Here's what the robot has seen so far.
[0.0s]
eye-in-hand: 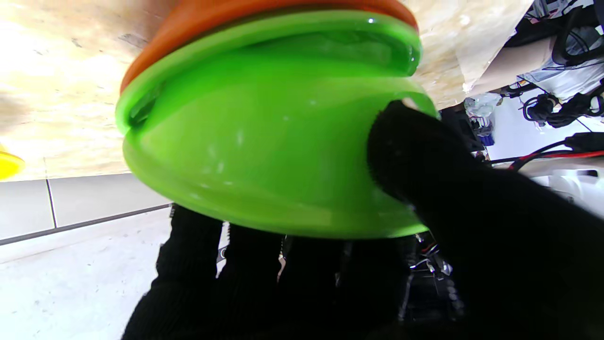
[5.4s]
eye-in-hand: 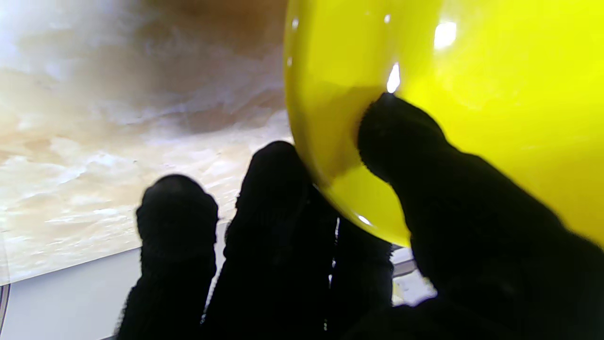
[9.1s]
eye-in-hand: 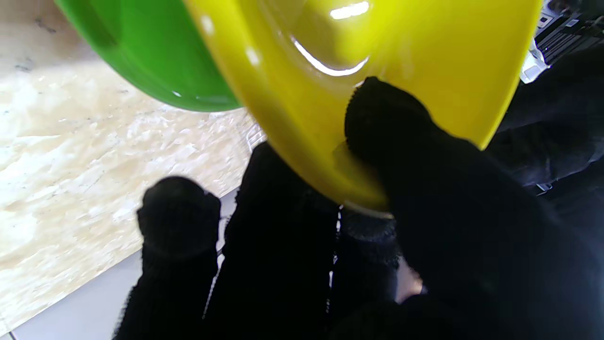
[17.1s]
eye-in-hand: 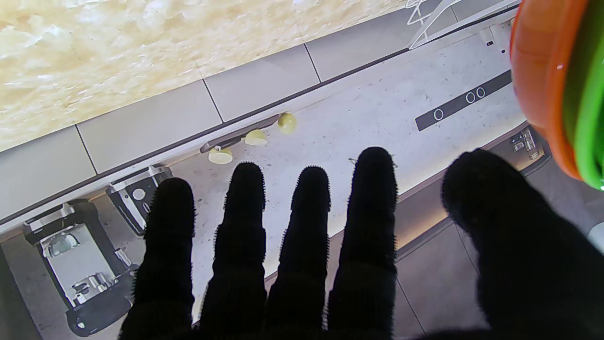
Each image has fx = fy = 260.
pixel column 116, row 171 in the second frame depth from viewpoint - 5.2 in
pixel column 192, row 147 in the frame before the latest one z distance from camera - 11.9 in
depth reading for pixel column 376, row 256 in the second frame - 4.0 in
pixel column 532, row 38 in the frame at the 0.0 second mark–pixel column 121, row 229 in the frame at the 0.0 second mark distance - 63.6 in
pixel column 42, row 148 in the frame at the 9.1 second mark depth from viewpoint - 6.4 in
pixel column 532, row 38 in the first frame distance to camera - 41.8 in
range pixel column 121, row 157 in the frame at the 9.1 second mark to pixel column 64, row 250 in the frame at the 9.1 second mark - 5.4 in
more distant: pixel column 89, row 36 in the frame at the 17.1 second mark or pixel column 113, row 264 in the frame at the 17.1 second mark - pixel column 113, row 264 in the frame at the 17.1 second mark
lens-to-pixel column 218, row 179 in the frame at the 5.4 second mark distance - 7.2 in
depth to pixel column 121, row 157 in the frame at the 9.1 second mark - 8.8 in
